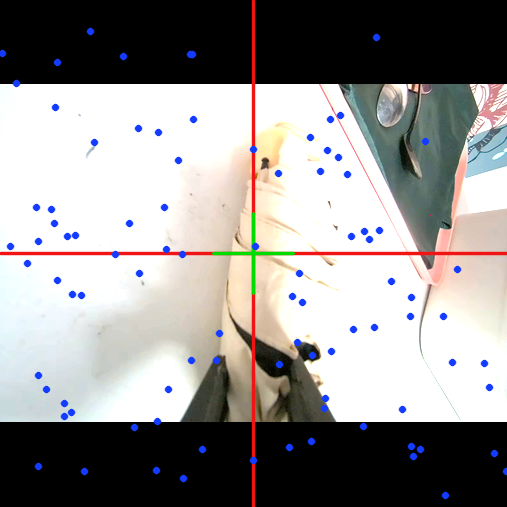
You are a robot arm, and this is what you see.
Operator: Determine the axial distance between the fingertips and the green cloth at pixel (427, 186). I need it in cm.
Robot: 21.0 cm
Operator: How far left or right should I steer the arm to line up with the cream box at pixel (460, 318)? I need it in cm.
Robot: right: 24.4 cm
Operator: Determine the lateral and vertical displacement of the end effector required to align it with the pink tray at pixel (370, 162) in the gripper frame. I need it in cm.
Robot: right: 9.7 cm and up: 6.0 cm
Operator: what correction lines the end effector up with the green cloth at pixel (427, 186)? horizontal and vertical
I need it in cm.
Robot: right: 21.5 cm and up: 2.2 cm
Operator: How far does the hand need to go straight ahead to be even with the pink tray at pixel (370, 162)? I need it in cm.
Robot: 13.3 cm
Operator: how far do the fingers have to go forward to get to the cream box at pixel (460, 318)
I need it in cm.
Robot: 13.0 cm
